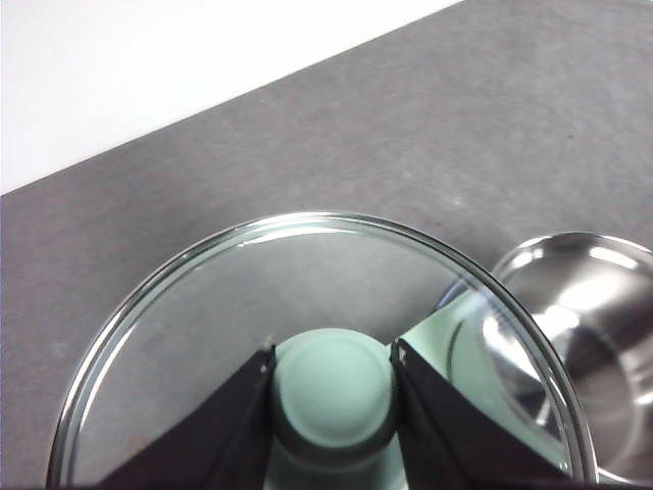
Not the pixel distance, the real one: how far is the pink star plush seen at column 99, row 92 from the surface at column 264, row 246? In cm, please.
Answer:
not visible
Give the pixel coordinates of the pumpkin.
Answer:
no pumpkin in view
